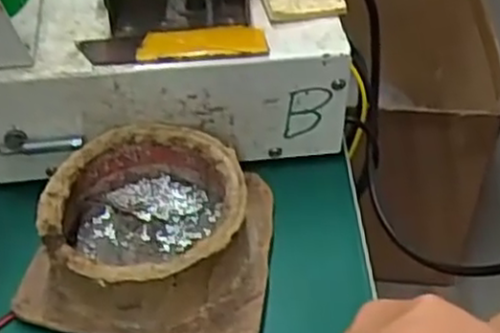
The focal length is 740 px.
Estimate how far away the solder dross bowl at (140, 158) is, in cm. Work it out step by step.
Edges: (38, 203), (246, 203)
Physical size ≈ 9.0 cm
Apparent size = 246 - 38 = 208 px
Depth = focal length × physical size / apparent size = 740 × 9.0 / 208 = 32.0 cm
